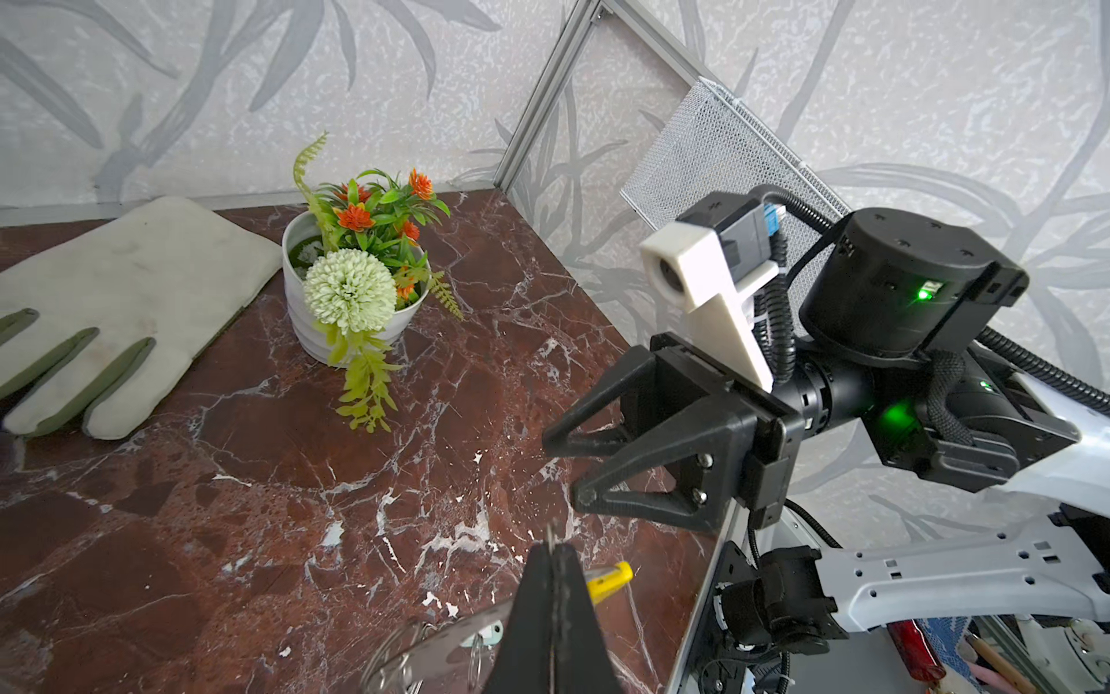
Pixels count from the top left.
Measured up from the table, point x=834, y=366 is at 344 mm.
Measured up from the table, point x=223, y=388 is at 0 mm.
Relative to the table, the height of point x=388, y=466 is 0 mm.
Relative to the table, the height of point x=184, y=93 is 99 mm.
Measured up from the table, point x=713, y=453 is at 305 mm.
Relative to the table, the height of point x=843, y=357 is 350 mm.
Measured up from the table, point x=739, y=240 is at 368 mm.
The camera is 407 mm above the table.
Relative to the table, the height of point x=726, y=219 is 370 mm.
